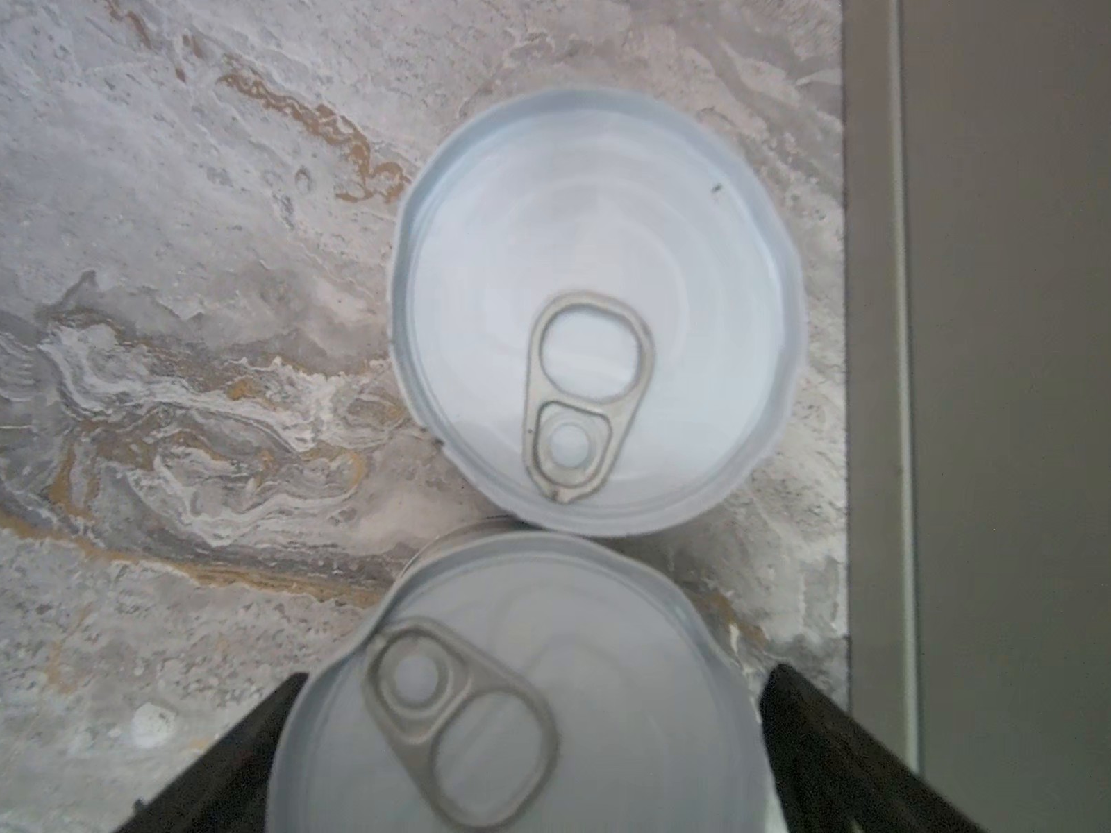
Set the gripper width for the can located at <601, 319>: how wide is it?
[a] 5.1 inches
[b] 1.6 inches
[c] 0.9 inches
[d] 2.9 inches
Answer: d
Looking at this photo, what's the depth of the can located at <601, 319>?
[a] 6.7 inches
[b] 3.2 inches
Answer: b
